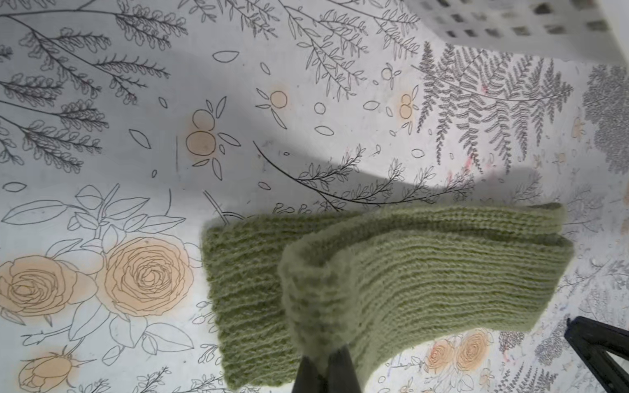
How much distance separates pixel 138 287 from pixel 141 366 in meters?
0.04

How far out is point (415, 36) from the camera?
0.16 m

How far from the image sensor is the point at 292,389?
7.0 centimetres

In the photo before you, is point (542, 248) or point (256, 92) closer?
point (256, 92)

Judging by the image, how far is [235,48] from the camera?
0.13 metres

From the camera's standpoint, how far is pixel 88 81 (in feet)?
0.37

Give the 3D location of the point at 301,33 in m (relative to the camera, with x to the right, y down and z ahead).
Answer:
(-0.006, -0.075, 0.137)

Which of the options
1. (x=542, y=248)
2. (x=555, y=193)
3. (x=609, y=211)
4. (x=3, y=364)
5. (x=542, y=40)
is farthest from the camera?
(x=609, y=211)

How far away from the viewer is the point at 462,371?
25.2 centimetres

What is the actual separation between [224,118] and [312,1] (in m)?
0.07

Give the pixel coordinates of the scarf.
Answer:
(412, 279)

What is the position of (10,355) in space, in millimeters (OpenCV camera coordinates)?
(-130, 64, 123)

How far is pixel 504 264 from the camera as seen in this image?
0.19 metres

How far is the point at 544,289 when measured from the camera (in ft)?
0.68

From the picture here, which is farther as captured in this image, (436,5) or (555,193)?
(555,193)

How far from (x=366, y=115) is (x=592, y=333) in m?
0.19

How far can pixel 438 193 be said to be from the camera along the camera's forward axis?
0.19 meters

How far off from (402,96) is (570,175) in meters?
0.20
